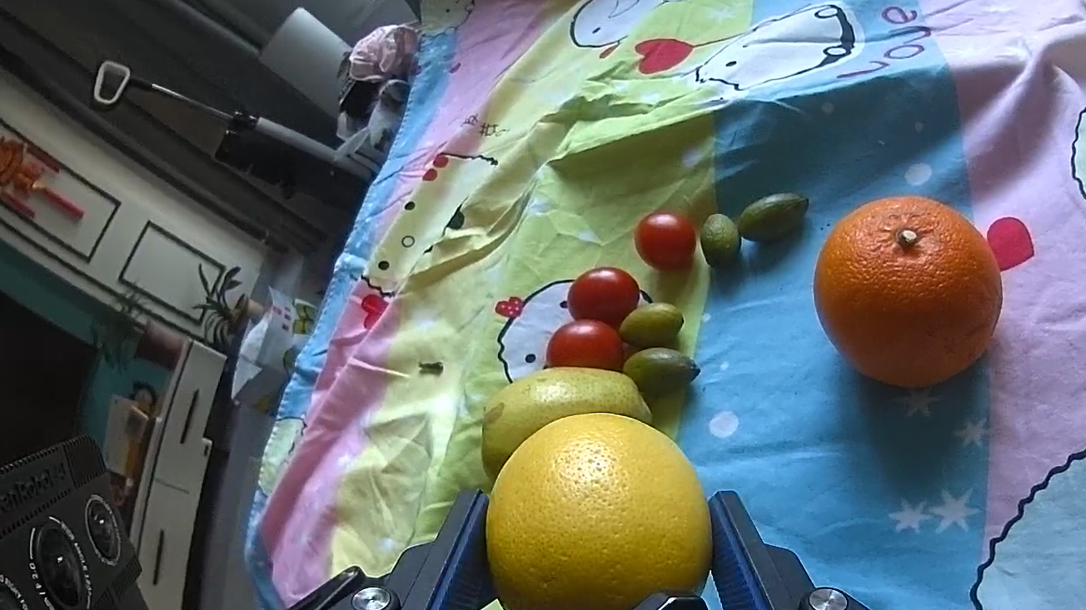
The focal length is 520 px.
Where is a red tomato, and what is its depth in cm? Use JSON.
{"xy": [665, 238], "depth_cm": 22.5}
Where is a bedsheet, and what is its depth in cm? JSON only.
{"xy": [693, 9], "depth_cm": 31.4}
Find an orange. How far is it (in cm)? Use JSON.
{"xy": [905, 272], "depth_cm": 12.3}
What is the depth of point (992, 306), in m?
0.117
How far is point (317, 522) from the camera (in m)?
0.307
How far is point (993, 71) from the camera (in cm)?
14.3
